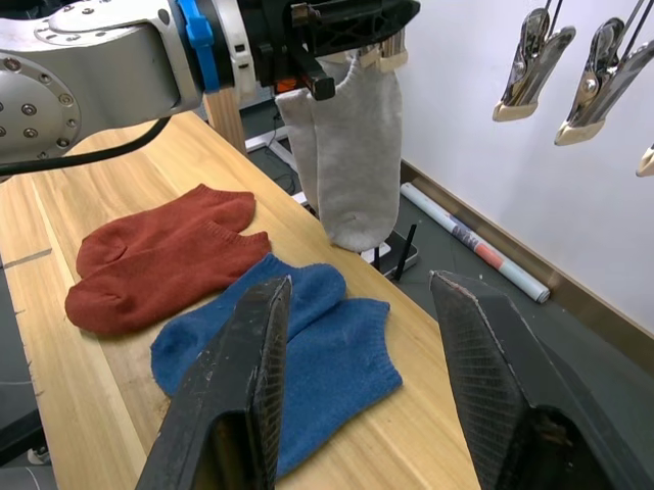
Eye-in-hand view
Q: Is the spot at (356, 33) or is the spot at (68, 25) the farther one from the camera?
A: The spot at (356, 33).
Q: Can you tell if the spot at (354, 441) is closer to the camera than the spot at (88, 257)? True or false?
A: True.
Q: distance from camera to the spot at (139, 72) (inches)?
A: Approx. 7.6 in.
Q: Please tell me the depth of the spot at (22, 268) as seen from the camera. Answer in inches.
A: Approx. 15.9 in.
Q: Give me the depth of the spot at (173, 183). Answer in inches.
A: Approx. 19.2 in.
